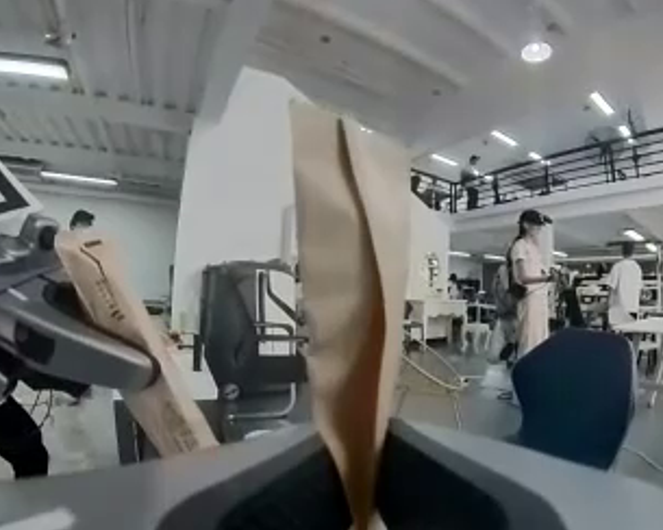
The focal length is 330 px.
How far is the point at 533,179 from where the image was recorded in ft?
18.219

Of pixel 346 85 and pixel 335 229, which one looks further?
pixel 346 85

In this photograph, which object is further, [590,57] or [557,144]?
[557,144]

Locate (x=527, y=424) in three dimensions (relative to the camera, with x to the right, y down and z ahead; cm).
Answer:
(66.4, 56.5, 94.5)

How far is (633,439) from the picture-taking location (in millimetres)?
1405

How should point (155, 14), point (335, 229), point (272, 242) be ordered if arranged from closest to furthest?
point (335, 229)
point (155, 14)
point (272, 242)

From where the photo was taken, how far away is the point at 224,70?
6.741 ft

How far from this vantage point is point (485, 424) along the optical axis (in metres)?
1.989

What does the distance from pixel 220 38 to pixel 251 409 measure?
2.420 meters

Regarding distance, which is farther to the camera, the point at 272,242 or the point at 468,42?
the point at 468,42

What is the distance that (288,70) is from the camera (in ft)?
20.838

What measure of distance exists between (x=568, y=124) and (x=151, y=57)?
6.833 metres

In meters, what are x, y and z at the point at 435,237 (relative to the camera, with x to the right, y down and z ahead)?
(1.684, -0.443, 5.086)

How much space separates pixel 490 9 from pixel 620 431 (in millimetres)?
6173

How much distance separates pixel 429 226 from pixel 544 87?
12.094 ft

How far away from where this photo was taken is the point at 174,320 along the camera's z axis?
2.725 metres

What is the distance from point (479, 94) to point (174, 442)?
25.062 feet

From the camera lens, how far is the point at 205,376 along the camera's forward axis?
142.2 centimetres

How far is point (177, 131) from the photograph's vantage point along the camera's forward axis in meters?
3.178

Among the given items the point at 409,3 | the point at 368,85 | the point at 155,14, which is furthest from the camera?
the point at 368,85

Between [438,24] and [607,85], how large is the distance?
10.430ft

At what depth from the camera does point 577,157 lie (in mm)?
4861

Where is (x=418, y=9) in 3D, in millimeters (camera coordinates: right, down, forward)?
(1343, -4324, 4521)
